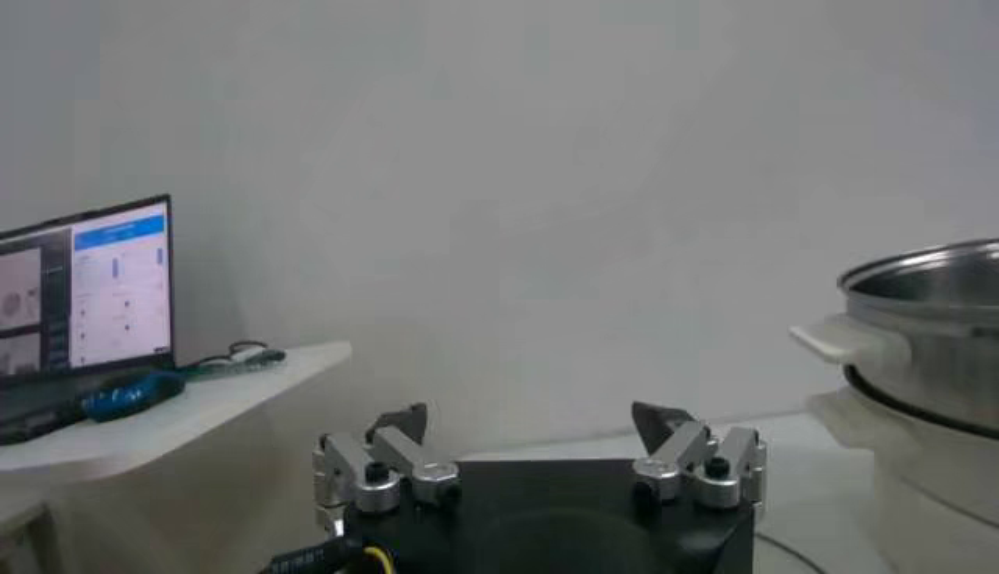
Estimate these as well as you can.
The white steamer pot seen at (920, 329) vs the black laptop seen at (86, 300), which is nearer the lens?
The white steamer pot
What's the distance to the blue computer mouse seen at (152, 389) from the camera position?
47.1 cm
